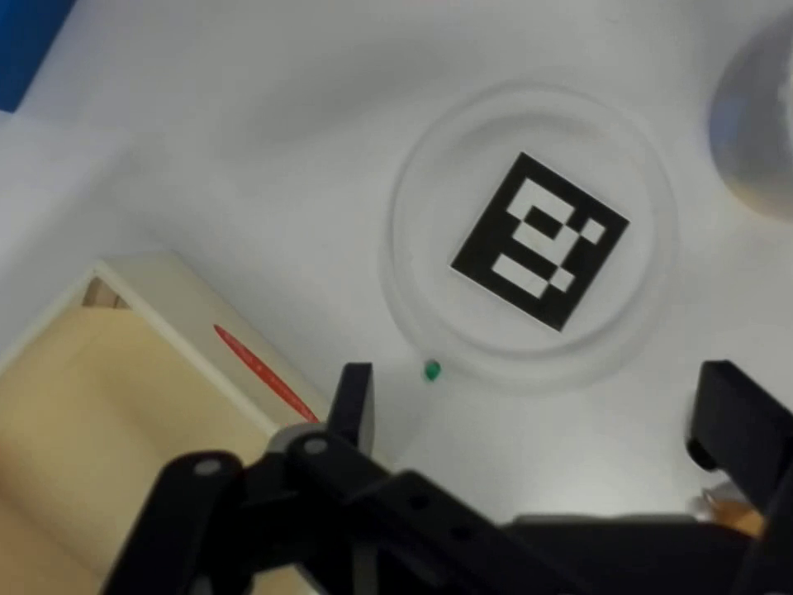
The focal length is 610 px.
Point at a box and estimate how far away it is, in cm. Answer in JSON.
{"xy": [143, 378], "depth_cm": 25.6}
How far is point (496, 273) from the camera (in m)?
0.260
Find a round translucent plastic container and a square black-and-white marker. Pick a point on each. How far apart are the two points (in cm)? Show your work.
Round translucent plastic container: pixel (539, 121), depth ≈ 25.0 cm
Square black-and-white marker: pixel (547, 232), depth ≈ 25.8 cm
Offset across the image ≈ 4.5 cm
Depth offset = 25.8 - 25.0 = 0.8 cm
Total distance = √(offset across the image² + depth offset²) = √(4.5² + 0.8²) = 4.6 cm
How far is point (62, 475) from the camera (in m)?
0.260
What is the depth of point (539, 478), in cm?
27.6
